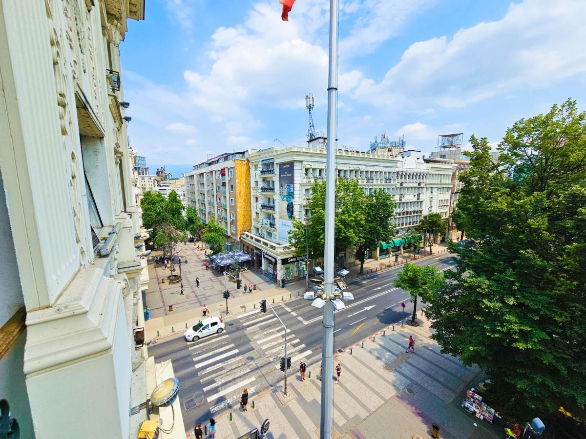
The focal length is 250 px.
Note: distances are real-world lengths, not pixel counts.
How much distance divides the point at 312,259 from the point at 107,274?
93.1 feet

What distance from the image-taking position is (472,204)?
43.0 ft

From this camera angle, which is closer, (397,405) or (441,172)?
(397,405)

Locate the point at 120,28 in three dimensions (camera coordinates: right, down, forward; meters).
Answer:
(-8.75, -9.69, 12.82)

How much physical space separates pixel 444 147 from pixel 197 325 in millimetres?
75022

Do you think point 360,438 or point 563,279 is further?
point 360,438

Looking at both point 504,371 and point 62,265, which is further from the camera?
point 504,371

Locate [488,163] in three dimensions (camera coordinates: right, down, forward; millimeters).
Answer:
(10233, -2926, 13234)

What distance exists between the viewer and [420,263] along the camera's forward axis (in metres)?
40.9

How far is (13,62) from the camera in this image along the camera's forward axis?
155cm

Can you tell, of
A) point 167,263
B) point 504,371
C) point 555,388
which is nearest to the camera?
point 555,388

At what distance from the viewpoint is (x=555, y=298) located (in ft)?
32.5

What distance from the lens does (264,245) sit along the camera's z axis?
110ft

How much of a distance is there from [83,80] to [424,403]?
19314 millimetres

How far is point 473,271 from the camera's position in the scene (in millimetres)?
12250

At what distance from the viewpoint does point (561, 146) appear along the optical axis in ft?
37.1

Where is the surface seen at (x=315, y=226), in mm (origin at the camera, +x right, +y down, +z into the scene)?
(2395, 763, 27266)

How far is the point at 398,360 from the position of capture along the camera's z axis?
691 inches

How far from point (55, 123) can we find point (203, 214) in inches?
2488

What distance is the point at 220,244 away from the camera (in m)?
38.5

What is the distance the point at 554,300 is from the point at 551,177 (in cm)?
567

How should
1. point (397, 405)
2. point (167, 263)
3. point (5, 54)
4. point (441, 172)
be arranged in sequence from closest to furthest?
1. point (5, 54)
2. point (397, 405)
3. point (167, 263)
4. point (441, 172)

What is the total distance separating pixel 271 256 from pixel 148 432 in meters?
27.4
